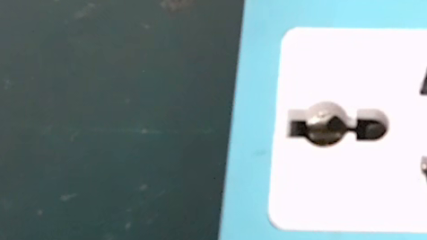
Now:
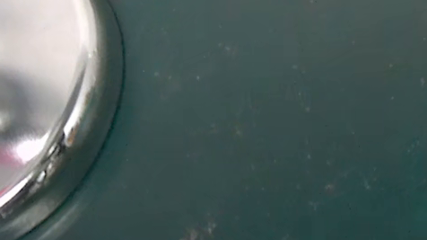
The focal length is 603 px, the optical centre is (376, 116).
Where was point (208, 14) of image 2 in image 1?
out of view
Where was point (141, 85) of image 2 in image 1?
out of view
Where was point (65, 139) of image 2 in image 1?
out of view
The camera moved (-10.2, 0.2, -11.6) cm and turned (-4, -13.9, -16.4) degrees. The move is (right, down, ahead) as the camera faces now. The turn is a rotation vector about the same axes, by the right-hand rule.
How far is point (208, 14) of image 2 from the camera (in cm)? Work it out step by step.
Same point in image 1: out of view, so can't triangulate
Depth ≈ 28.1 cm
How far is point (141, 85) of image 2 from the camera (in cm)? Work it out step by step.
Same point in image 1: out of view, so can't triangulate
Depth ≈ 27.2 cm
